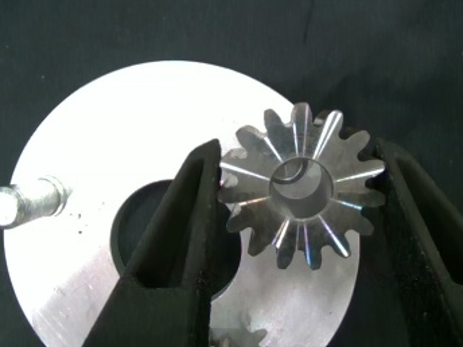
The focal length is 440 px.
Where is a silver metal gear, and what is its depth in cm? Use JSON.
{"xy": [295, 193], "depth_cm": 10.6}
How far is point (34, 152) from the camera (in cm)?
16.1
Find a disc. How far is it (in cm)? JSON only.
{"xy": [116, 139], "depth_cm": 16.0}
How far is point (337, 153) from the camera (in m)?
0.105
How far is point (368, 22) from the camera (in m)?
0.155
